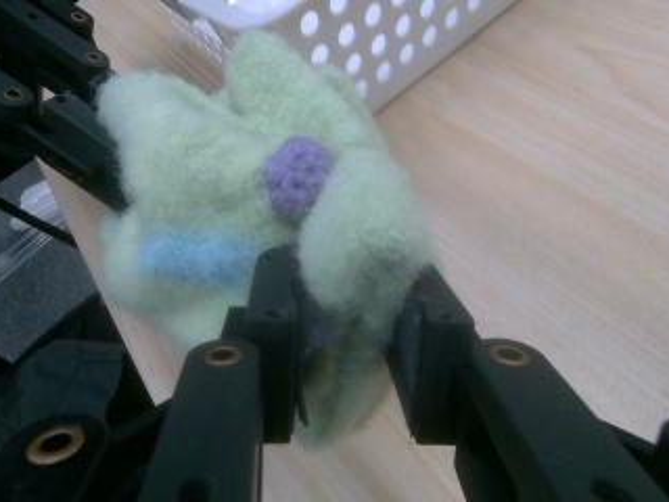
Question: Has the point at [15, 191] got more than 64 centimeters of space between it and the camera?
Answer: Yep

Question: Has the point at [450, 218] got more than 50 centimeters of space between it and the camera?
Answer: Nope

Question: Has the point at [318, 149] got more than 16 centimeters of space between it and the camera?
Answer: Nope

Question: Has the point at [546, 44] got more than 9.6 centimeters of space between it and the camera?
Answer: Yep

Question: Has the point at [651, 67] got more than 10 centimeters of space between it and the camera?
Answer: Yep

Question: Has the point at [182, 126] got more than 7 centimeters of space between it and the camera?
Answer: Yep

